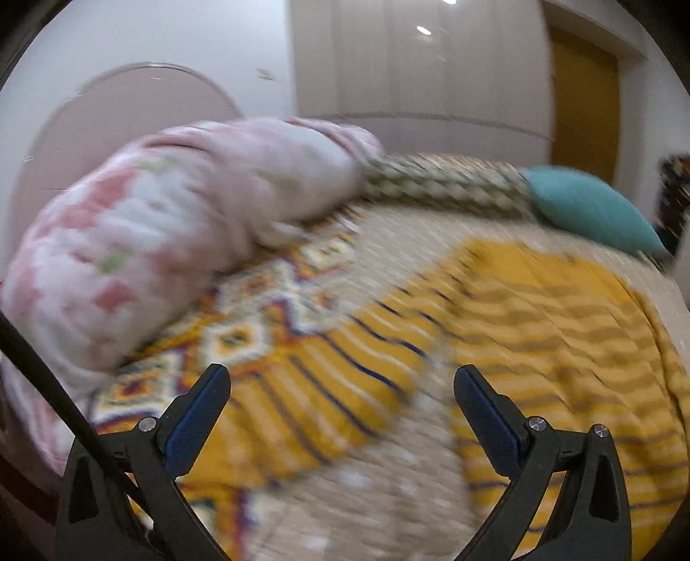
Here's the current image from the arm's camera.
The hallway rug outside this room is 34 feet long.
Can you tell if pixel x=261, y=366 is closer to the camera than pixel x=451, y=264? (Y/N) Answer: Y
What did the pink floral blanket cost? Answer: Can't tell from the photo.
Any idea how far the spot at pixel x=259, y=319 is from pixel x=396, y=129? Answer: About 2.053 meters, straight-line.
If I'm looking through this camera, how far away is the spot at pixel x=259, y=319? Answer: Somewhere near 0.320 meters.
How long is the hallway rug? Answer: The hallway rug is 34 feet long.
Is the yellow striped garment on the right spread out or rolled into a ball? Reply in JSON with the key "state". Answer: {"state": "spread out"}
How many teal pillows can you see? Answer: You can see one teal pillow.
